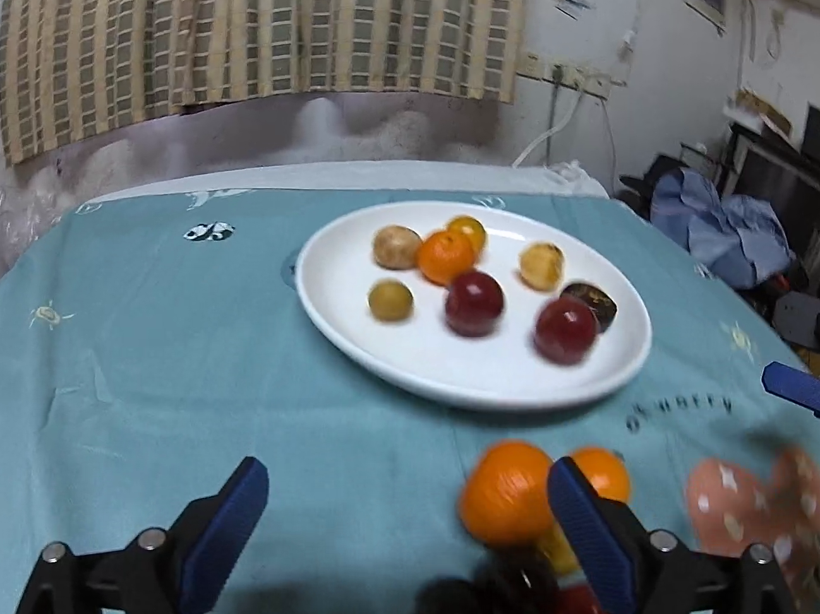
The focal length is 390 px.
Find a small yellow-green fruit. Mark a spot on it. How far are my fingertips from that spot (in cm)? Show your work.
Where the fingertips would meet: pixel (405, 455), depth ≈ 13.1 cm
Small yellow-green fruit: pixel (389, 301), depth ≈ 24.6 cm
Ahead = object depth − fingertip depth = 24.6 − 13.1 = 11.5 cm
Right of the fingertips ≈ -1.0 cm
Down from the fingertips ≈ -6.8 cm
Straight-line distance = √(ahead² + right² + down²) = √(11.5² + (-1.0)² + (-6.8)²) = 13.4 cm
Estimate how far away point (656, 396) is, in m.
0.228
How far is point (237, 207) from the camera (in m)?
0.402
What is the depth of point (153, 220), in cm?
37.3
